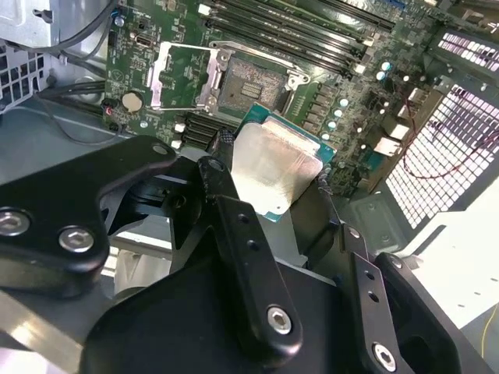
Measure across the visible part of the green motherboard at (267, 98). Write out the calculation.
Real size ≈ 30.2 cm
Edge pixels: (107, 98), (401, 98)
Apparent size = 401 - 107 = 294 px
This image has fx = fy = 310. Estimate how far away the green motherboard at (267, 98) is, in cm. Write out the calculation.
Depth = focal length × real size / apparent size = 310 × 30.2 / 294 = 31.8 cm
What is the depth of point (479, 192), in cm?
21.1
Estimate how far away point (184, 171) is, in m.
0.109
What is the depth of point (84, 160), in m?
0.081
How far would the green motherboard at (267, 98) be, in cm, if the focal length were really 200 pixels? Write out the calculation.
Depth = focal length × real size / apparent size = 200 × 30.2 / 294 = 20.5 cm
